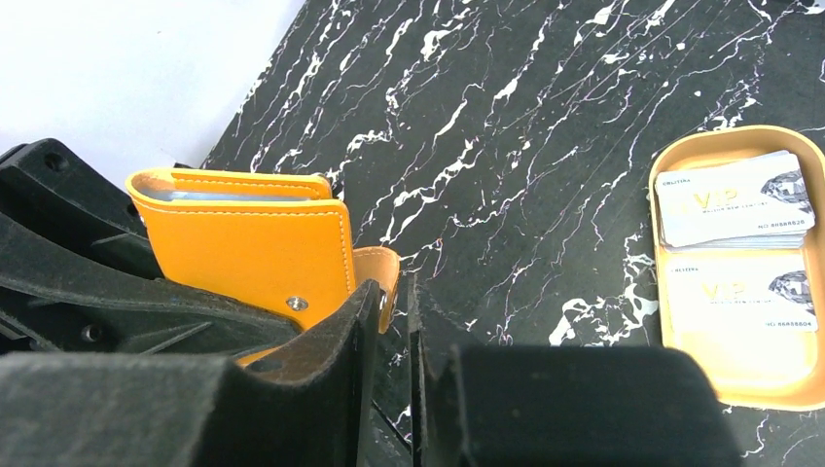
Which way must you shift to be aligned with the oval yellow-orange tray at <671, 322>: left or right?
right
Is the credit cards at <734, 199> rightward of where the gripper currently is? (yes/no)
yes
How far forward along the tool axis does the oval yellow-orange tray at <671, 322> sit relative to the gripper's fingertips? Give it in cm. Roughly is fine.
7 centimetres
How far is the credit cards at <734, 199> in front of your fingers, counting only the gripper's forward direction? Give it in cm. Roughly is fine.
13 centimetres
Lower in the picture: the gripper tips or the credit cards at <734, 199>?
the gripper tips
